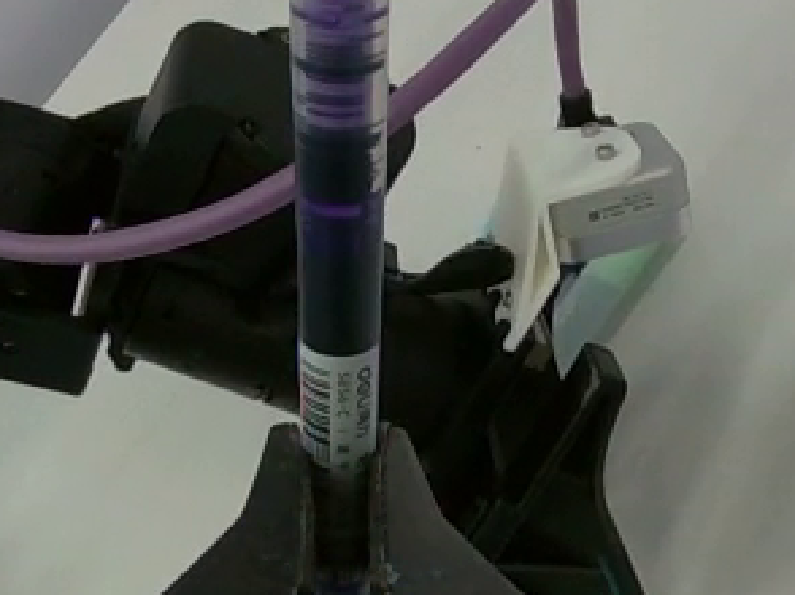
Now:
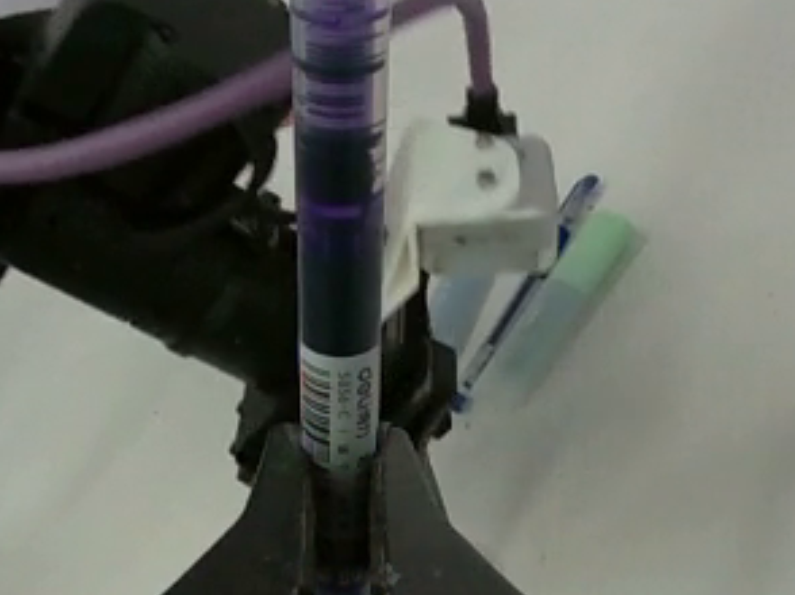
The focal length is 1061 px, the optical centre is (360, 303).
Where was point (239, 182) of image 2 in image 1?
moved
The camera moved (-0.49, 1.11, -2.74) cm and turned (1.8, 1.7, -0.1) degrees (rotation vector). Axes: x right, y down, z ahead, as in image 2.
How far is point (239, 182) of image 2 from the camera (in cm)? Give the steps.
Same point in image 1: it moved, so can't triangulate
Depth ≈ 31.3 cm
